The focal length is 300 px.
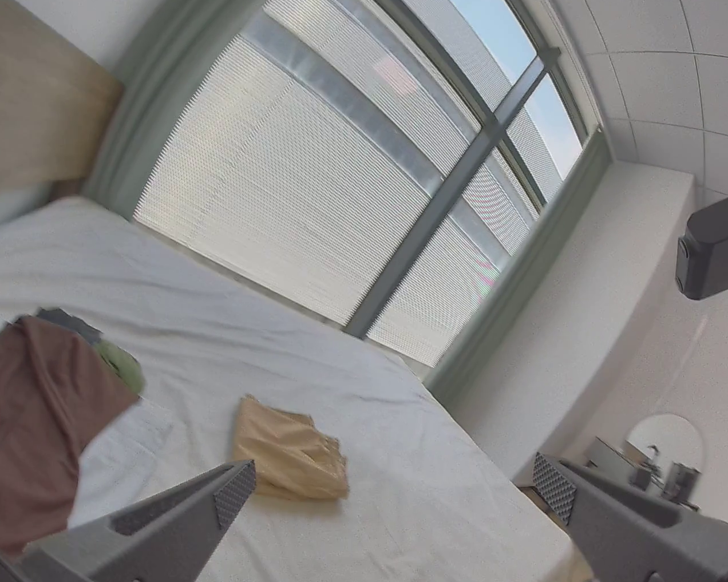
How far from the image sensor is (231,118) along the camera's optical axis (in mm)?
1211

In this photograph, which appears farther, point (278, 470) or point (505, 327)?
point (505, 327)

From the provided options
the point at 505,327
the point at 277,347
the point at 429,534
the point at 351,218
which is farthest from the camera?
the point at 505,327

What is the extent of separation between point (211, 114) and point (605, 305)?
2.65m

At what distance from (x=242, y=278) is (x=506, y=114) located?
1.92m

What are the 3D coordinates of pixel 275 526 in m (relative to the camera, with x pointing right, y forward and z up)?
(-0.153, 0.390, -0.379)

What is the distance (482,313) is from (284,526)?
1.93 m

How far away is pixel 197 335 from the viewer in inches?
29.30

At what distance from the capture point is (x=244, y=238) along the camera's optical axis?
143.8 centimetres

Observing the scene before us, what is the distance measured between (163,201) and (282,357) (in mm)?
940

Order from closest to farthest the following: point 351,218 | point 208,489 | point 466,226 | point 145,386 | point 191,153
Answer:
point 208,489, point 145,386, point 191,153, point 351,218, point 466,226

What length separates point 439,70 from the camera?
4.999 ft

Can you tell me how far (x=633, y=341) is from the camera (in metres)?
1.79

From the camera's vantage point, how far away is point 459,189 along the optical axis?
5.600 ft

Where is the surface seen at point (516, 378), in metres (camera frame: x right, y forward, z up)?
(1.134, 1.972, -0.644)

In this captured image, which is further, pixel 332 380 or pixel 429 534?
pixel 332 380

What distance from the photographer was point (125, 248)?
2.886 ft

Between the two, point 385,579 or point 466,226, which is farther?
point 466,226

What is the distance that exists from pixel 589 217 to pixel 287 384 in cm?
264.8

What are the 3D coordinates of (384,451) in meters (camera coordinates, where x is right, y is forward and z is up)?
(0.055, 0.783, -0.464)

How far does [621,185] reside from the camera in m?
1.98

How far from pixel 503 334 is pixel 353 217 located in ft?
4.88

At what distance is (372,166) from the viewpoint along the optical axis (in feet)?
5.21
